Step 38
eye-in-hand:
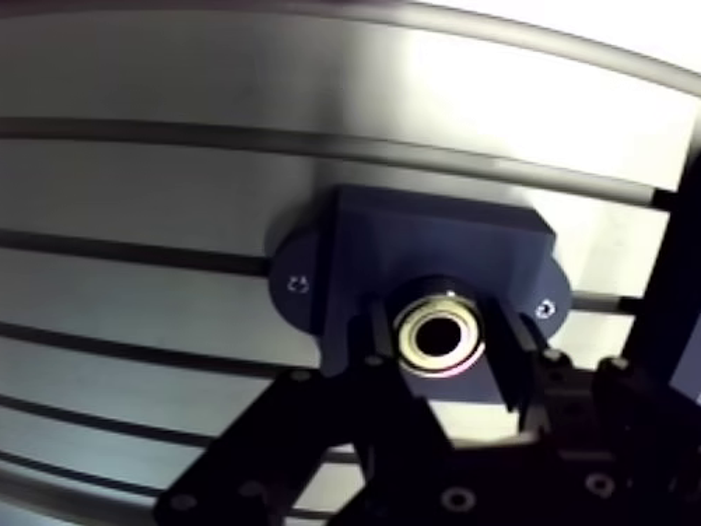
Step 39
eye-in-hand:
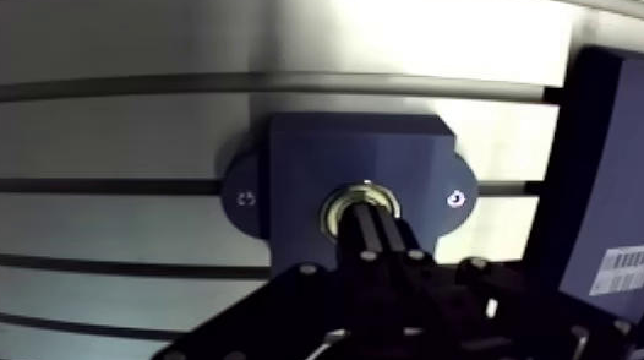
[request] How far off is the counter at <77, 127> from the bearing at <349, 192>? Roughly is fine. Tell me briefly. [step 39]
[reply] The bearing at <349, 192> and the counter at <77, 127> are 13 cm apart.
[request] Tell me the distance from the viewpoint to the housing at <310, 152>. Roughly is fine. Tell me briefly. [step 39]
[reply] The distance from the camera to the housing at <310, 152> is 18 cm.
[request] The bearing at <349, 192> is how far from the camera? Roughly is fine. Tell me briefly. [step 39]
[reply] The z-distance from the camera to the bearing at <349, 192> is 19 cm.
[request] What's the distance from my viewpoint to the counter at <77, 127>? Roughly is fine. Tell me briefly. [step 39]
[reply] The counter at <77, 127> has a depth from the camera of 19 cm.
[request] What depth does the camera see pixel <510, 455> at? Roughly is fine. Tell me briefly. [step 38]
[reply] From the lens, pixel <510, 455> is about 10 cm away.
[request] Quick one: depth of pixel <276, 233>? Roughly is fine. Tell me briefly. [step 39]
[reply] The distance between the lens and pixel <276, 233> is 20 cm.
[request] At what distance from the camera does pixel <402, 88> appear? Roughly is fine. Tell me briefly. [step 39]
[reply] The estimated depth of pixel <402, 88> from the camera is 20 cm.
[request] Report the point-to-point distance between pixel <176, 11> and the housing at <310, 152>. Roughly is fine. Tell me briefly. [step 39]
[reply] Straight-line distance, pixel <176, 11> to the housing at <310, 152>: 8 cm.
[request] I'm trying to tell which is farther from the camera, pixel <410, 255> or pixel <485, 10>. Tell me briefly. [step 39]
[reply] Depth comparison of pixel <410, 255> and pixel <485, 10>: the farther is pixel <485, 10>.
